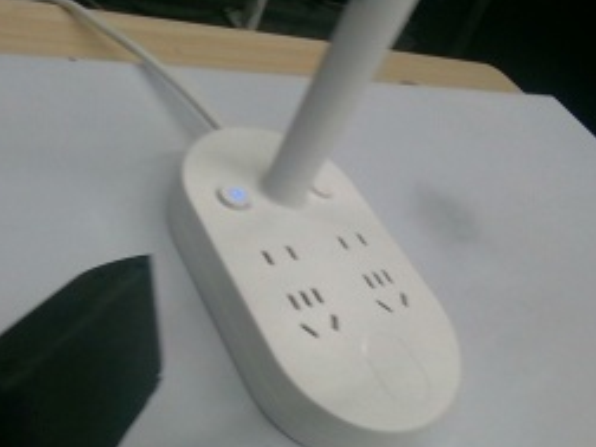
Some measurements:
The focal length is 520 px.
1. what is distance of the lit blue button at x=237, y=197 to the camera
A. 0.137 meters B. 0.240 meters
B
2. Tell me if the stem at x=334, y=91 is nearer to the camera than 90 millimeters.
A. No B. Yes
A
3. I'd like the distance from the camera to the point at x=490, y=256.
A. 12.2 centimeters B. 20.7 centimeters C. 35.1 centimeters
C
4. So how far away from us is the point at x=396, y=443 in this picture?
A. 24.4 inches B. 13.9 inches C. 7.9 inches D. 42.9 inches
C
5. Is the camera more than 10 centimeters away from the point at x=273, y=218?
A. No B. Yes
B
